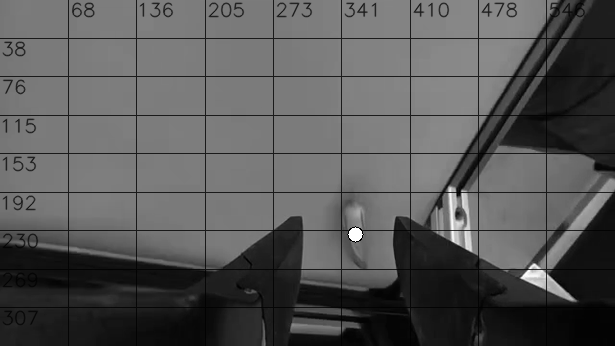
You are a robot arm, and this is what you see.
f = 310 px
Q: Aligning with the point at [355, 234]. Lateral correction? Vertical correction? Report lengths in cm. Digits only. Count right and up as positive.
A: [2.0, -5.3]
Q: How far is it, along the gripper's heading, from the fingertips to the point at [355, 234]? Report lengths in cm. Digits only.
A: 8.7
